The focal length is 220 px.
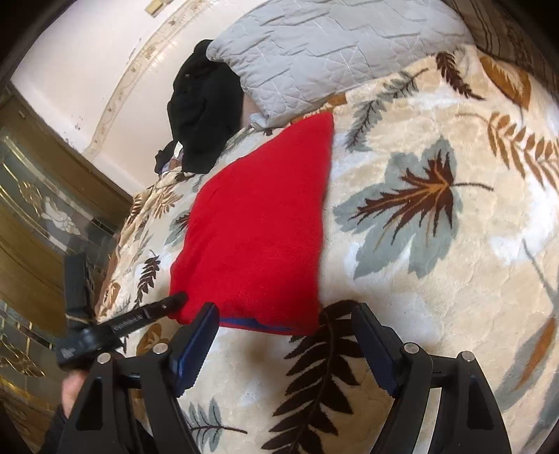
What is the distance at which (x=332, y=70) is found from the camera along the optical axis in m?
0.277

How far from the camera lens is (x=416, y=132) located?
0.188 m

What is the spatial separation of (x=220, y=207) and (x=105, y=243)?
1.261m

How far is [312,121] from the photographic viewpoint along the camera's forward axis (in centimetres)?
26.6

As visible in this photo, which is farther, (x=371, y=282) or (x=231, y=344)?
(x=231, y=344)

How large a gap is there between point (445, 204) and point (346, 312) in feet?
0.401

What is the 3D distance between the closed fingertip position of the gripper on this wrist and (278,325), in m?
0.032

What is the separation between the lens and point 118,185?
1.053 m

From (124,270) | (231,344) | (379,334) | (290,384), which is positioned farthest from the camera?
(124,270)

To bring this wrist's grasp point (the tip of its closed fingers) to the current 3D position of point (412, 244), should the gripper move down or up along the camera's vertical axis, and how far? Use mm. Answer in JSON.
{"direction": "up", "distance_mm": 37}

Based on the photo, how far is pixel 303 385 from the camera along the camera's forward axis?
0.423 ft

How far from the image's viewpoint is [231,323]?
0.188m

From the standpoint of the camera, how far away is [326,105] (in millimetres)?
325

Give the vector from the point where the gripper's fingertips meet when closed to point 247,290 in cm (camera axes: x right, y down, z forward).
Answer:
(-2.9, -0.2, 3.3)

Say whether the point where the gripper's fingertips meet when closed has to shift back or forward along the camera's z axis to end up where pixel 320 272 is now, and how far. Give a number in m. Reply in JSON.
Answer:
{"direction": "forward", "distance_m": 0.051}

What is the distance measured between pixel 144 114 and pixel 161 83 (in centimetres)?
21.1

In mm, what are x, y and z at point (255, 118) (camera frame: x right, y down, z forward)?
(-62, -282, 412)

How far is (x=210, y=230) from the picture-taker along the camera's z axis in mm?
223

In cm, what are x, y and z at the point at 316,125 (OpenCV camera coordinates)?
(4.5, -16.6, 26.1)

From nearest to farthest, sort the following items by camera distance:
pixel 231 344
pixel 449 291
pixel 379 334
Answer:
pixel 379 334, pixel 449 291, pixel 231 344

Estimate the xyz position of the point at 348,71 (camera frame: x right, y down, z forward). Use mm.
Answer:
(116, -309, 272)

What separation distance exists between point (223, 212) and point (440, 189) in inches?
8.72

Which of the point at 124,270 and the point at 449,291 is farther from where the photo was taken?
the point at 124,270

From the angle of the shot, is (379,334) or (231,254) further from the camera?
(231,254)

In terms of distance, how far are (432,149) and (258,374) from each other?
27.2 cm

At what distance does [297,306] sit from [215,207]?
159mm

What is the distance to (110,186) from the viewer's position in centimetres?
100.5
